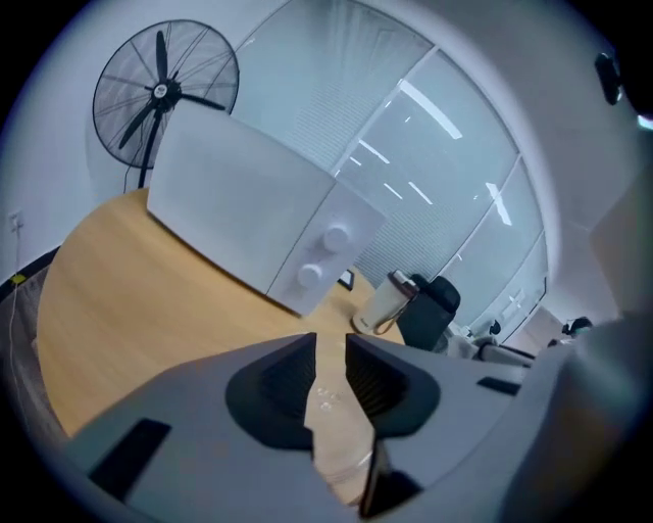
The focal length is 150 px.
pixel (262,313) distance to camera: 27 centimeters
proximity winner pixel (292,277) vs pixel (413,168): pixel (292,277)
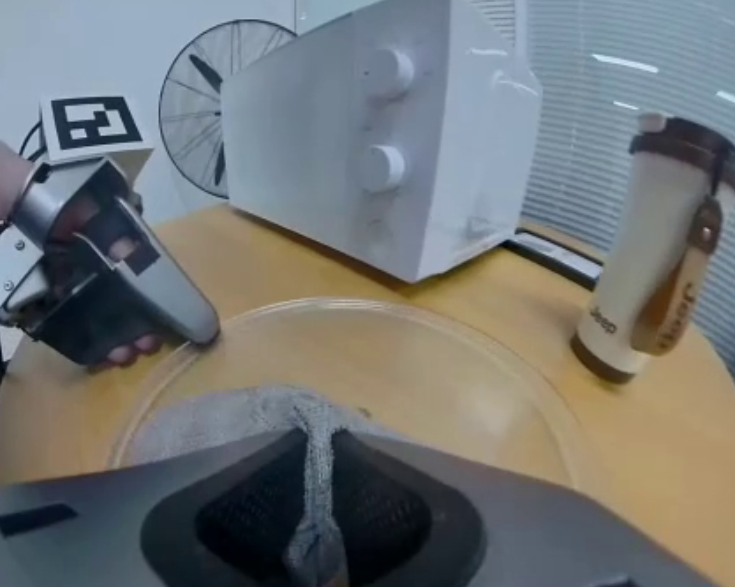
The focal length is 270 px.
pixel (438,90) distance to camera: 17 centimeters
proximity winner pixel (554,416) vs pixel (559,224): pixel (554,416)
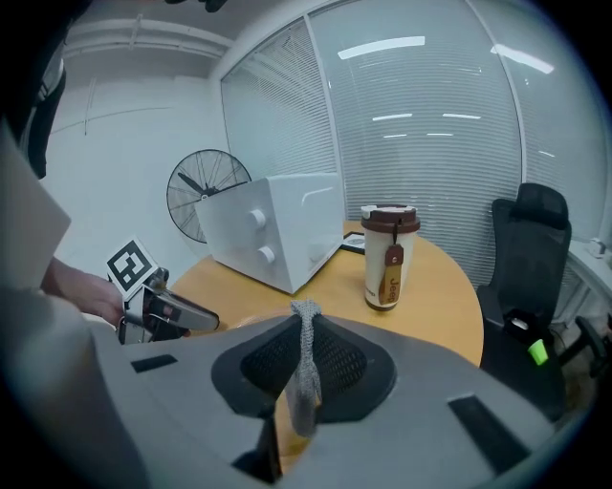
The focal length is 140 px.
pixel (394,261) distance to camera: 18 centimeters
proximity winner pixel (367,329) vs pixel (323,232): pixel (367,329)
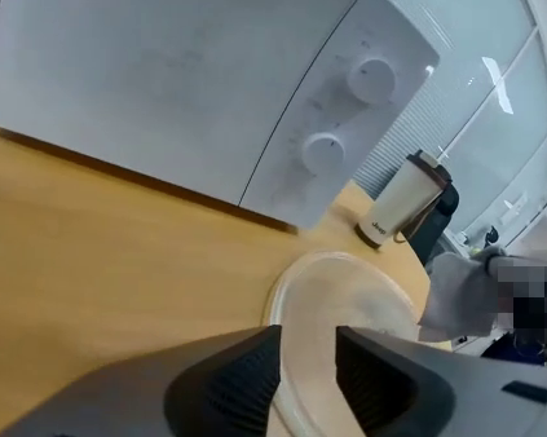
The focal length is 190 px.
pixel (391,265) distance to camera: 32 centimeters
proximity winner pixel (254,325) vs pixel (303,204): pixel (254,325)
